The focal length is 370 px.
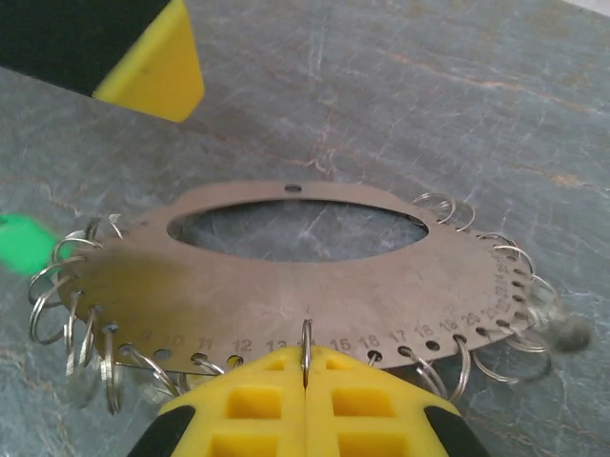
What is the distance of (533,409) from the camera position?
0.440ft

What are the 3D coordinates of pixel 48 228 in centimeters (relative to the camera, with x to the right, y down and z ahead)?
(-12.0, 0.1, 17.0)

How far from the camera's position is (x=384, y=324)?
11.6 centimetres

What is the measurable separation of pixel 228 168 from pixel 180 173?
0.084ft

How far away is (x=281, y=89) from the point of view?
0.265 metres

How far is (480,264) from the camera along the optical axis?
0.484ft

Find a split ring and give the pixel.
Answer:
(306, 345)

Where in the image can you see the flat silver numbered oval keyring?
[287,277]

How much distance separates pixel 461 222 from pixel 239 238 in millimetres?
113

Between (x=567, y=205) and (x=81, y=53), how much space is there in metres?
0.236

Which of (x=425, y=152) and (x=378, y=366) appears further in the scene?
(x=425, y=152)

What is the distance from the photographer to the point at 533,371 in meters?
0.143

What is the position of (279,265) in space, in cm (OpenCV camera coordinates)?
(-1.1, 1.5, 13.9)

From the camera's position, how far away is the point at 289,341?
106 millimetres

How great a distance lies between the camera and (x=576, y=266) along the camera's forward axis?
0.591 ft

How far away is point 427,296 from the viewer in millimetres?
128

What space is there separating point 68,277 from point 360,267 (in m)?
0.100

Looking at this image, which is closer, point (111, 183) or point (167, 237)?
point (167, 237)

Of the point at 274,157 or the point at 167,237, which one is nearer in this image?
the point at 167,237
